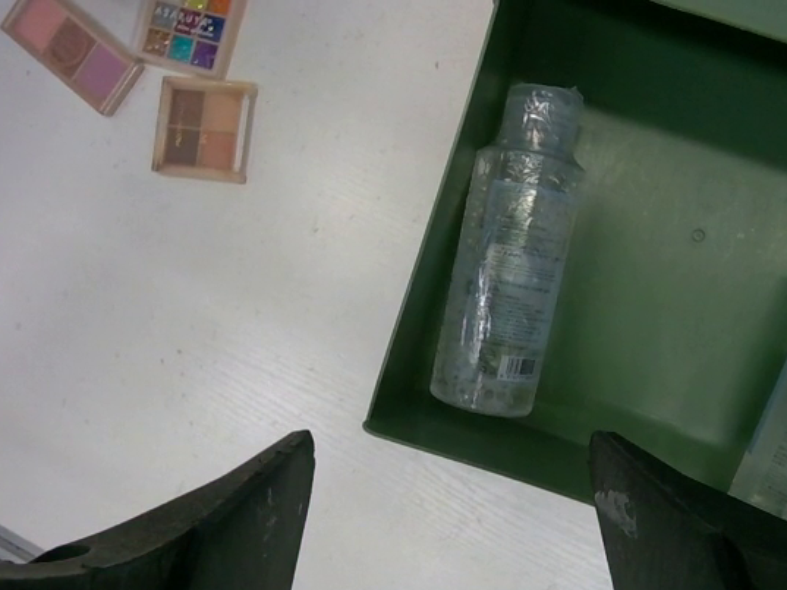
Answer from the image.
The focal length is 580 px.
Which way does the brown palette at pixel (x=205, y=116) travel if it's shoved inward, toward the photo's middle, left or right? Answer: Right
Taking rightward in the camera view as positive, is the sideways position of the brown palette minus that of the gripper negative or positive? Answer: Negative
